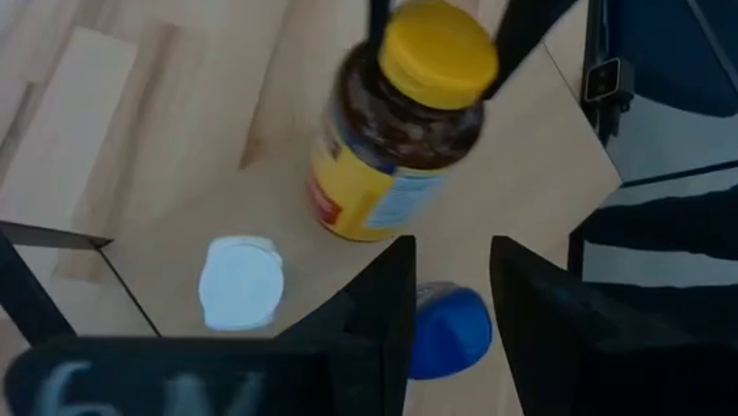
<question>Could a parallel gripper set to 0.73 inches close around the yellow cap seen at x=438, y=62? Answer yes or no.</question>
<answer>no</answer>
